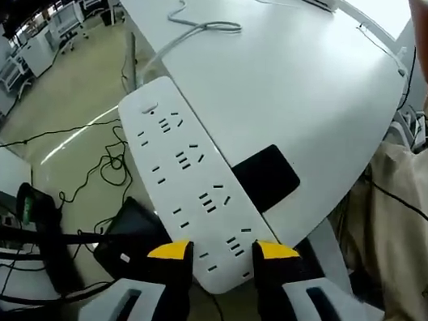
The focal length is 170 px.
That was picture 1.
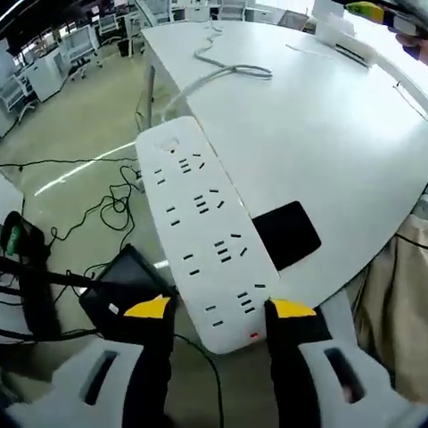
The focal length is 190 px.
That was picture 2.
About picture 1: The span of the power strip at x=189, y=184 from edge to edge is 7.2 centimeters.
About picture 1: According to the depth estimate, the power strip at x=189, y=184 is 13.8 centimeters from the camera.
